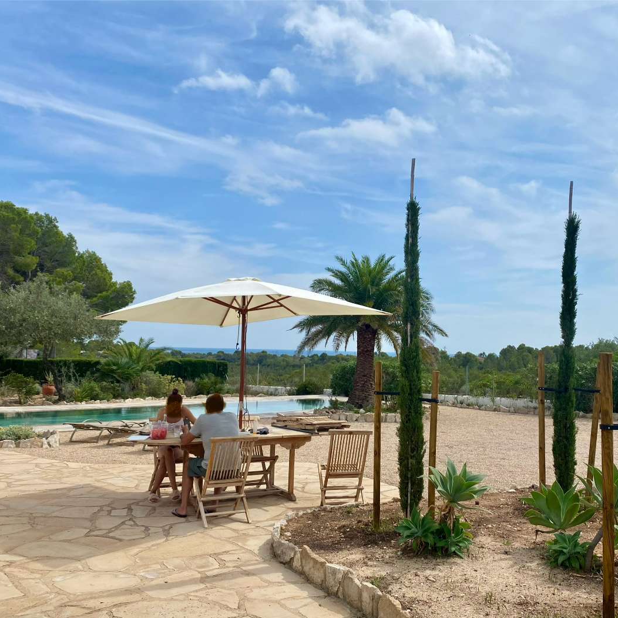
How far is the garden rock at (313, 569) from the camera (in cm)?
413.7
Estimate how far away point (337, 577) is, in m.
3.896
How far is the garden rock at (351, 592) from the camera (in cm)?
371.5
